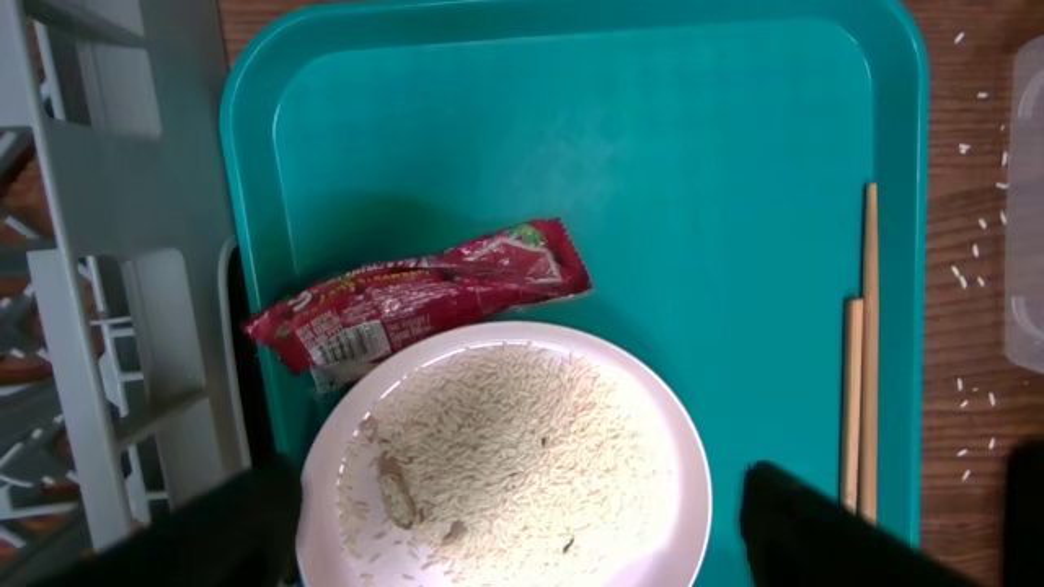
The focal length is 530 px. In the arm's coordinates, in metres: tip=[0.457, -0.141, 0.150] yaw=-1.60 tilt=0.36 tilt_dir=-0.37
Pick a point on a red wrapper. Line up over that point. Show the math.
Red wrapper: at (393, 302)
Spot straight below the gripper: (484, 338)
Offset right in the image ≈ -0.037 m
Offset up in the image ≈ 0.015 m
Image right, in the arm's axes = (cos(yaw), sin(yaw)) = (cos(-1.60), sin(-1.60)) = (-0.029, -1.000)
Image up, in the arm's axes = (-sin(yaw), cos(yaw)) = (1.000, -0.029)
Move = offset right * image right + offset up * image up = -0.037 * (-0.029, -1.000) + 0.015 * (1.000, -0.029) = (0.016, 0.037) m
Target = tip + move = (0.457, -0.141) + (0.016, 0.037) = (0.473, -0.104) m
Distance to move = sqrt(0.016^2 + 0.037^2) = 0.040 m
Lined up to begin with (within 0.02 m)? 0.040 >= 0.02, so no
